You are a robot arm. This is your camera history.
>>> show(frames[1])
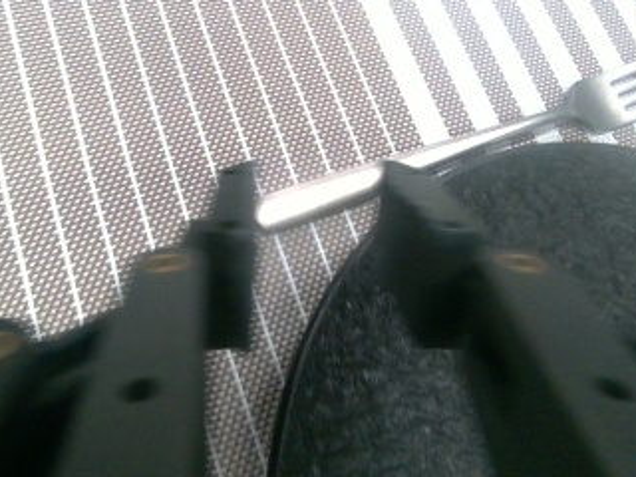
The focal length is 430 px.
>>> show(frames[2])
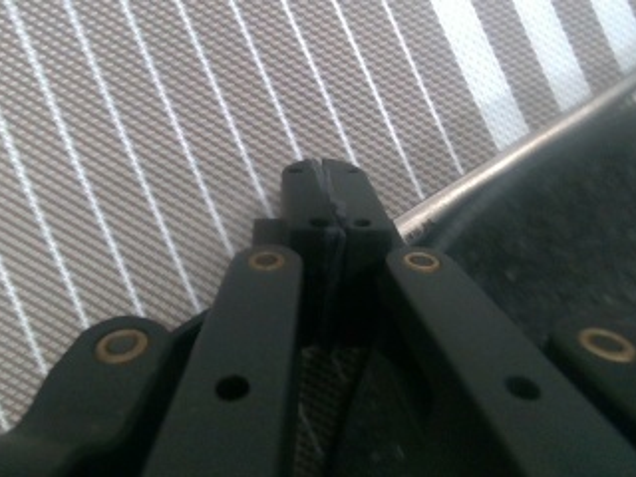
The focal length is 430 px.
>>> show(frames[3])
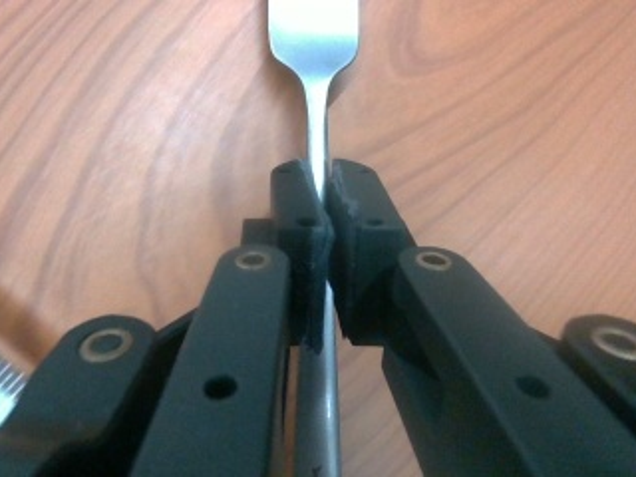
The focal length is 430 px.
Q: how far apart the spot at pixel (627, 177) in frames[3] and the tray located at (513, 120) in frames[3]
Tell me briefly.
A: Close to 4.7 cm.
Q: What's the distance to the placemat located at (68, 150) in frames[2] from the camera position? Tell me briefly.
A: Looks like 10.1 cm.
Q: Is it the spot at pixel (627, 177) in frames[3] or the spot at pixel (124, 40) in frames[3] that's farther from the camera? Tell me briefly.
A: That would be the spot at pixel (627, 177) in frames[3].
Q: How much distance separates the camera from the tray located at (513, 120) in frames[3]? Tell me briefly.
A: Roughly 13.8 cm from the viewpoint.
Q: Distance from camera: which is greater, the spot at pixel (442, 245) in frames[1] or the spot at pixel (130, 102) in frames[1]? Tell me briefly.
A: The spot at pixel (130, 102) in frames[1] is further away.
